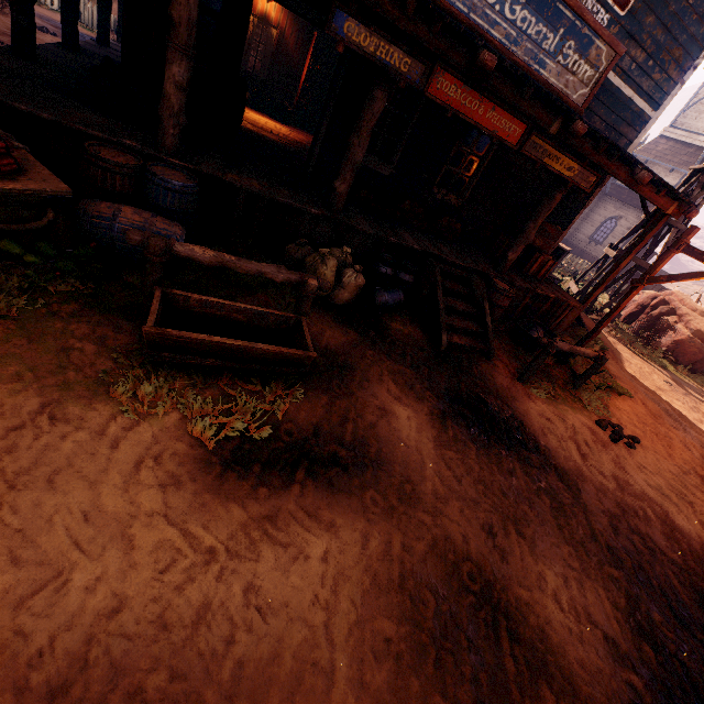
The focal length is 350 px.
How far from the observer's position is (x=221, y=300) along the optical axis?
11.8ft

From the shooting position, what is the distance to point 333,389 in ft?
13.3

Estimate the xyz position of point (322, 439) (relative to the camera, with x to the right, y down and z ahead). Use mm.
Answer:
(-285, 854, 3436)

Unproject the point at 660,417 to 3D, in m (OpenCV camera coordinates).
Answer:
(7.01, 1.49, 8.00)

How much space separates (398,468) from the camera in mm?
3547

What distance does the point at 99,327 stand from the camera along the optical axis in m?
3.35

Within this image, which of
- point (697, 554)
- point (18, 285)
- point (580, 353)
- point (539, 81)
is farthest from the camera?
point (580, 353)

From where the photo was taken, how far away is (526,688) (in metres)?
2.47

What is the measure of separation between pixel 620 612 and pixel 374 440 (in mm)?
2787

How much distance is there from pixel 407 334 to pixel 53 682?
519 centimetres

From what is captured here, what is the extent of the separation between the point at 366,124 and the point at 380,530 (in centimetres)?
520

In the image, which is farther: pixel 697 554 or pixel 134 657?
pixel 697 554

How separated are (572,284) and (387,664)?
1520cm

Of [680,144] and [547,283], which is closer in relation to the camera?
[547,283]

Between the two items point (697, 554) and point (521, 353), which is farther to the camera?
point (521, 353)

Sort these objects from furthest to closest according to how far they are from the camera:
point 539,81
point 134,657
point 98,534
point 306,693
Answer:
point 539,81
point 98,534
point 306,693
point 134,657

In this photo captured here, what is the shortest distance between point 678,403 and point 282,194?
11307 mm

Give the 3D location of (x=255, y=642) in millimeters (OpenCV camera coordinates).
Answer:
(-559, 1689, 2043)

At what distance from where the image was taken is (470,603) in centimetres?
277

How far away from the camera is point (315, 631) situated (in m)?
2.21

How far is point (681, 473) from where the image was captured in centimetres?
616

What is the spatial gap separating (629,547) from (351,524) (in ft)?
11.7

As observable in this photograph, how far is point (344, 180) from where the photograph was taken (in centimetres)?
550
